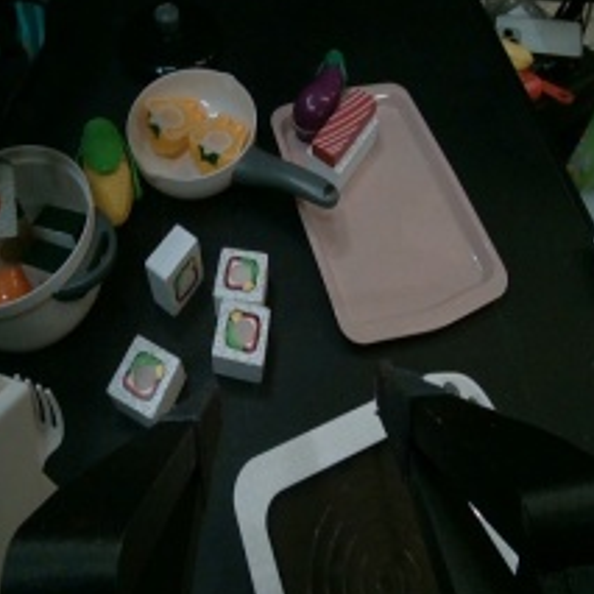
What's the camera depth reading for the tabletop located at (534, 313), in inches? Return JSON. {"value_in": 15.4}
Tell me the distance between the pink tray located at (414, 216) and the tabletop located at (534, 313). I need it in inches. Return JSON. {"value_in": 5.0}
Camera distance of the pink tray located at (414, 216), in inches? Return JSON. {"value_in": 16.9}
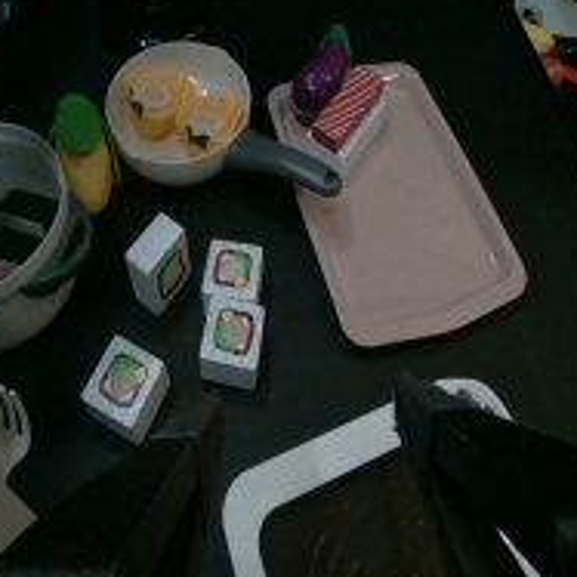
What's the camera depth reading for pixel (430, 205), in inches? Return JSON. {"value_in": 17.2}
Tell me the distance between pixel (430, 205) and the pink tray located at (427, 226). I need it in inches. Return JSON. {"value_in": 0.8}
Camera distance of pixel (325, 307), in inches? Return JSON. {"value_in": 15.1}
